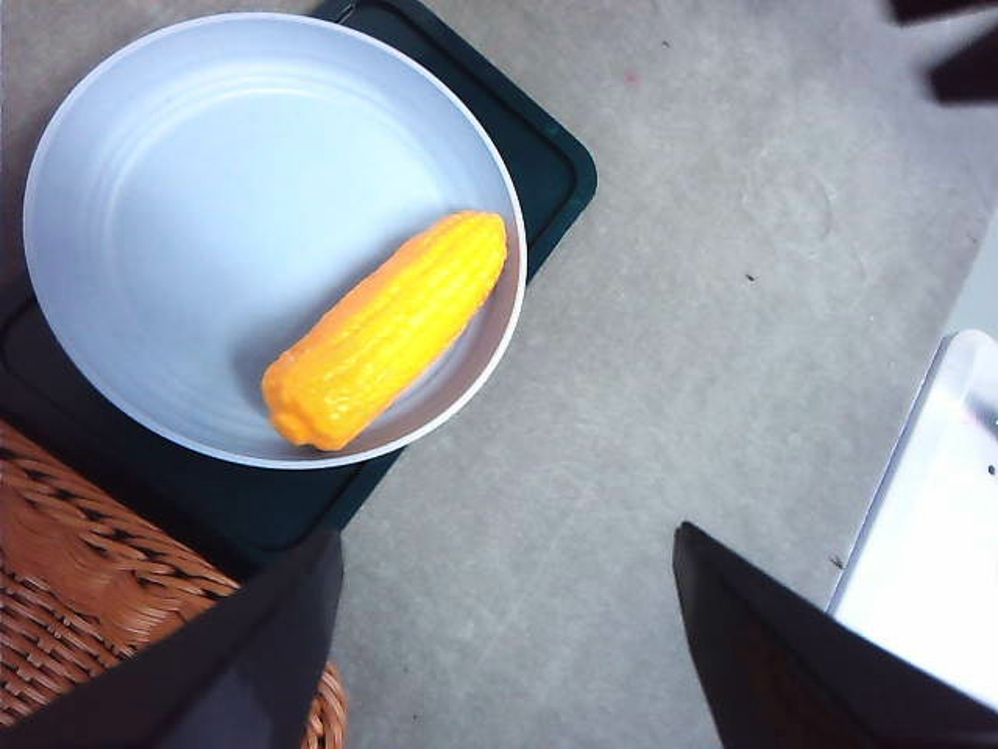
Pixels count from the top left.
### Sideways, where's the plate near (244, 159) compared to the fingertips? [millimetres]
123 millimetres left

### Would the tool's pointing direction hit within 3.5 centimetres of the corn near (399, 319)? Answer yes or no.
no

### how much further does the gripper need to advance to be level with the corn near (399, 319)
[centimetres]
16.8 centimetres

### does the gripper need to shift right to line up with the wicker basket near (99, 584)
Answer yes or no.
no

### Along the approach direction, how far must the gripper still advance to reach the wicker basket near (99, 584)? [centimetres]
9.4 centimetres

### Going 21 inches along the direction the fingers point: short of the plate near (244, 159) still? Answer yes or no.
no

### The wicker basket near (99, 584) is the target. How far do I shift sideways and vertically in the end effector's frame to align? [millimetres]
139 millimetres left, 78 millimetres down

